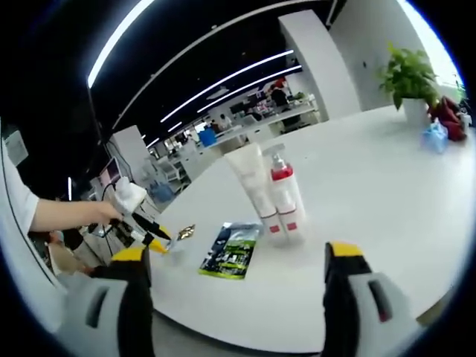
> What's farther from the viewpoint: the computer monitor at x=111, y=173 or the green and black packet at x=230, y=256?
computer monitor
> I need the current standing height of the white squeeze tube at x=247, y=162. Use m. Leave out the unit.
0.176
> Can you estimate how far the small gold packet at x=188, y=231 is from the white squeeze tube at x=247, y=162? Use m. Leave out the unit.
0.328
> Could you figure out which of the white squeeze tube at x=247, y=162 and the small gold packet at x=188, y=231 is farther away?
small gold packet
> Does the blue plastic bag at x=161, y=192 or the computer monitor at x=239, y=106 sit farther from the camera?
computer monitor
